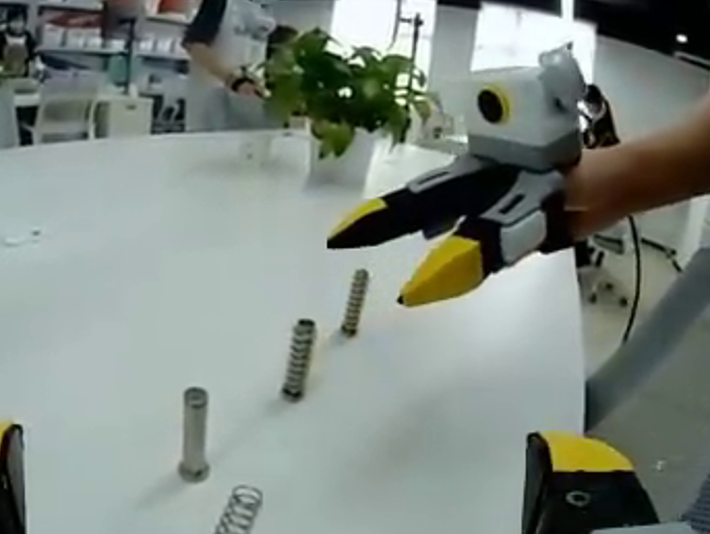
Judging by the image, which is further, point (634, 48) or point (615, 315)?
point (634, 48)

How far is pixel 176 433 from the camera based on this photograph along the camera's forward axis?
22.9 centimetres

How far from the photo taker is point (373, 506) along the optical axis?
0.698 ft

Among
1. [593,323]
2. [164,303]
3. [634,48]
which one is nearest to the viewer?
[164,303]

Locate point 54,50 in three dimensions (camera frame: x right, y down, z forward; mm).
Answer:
(-3240, -2372, 3548)

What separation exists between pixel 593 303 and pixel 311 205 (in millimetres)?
2843

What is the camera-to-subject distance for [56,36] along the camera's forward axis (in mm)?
3518

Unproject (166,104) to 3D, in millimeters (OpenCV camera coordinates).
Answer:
(-1890, -1654, 3941)

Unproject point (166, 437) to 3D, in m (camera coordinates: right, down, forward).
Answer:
(-0.105, 0.101, 0.223)

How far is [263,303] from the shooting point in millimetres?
397

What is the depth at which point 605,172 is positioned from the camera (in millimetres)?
270

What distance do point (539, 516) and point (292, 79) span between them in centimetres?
92.8

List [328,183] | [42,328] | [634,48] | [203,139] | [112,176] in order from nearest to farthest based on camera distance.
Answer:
[42,328] → [112,176] → [328,183] → [203,139] → [634,48]

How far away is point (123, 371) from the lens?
0.866 feet

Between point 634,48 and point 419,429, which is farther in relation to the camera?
point 634,48

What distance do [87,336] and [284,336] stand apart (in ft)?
0.52

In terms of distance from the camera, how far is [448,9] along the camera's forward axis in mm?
4813

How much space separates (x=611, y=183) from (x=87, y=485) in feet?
1.22

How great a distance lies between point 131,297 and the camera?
0.35 meters

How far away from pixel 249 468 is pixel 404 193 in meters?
0.19

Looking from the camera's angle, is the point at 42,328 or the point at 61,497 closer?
the point at 61,497

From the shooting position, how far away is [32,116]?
2.24m

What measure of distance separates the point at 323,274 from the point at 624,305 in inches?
127.76
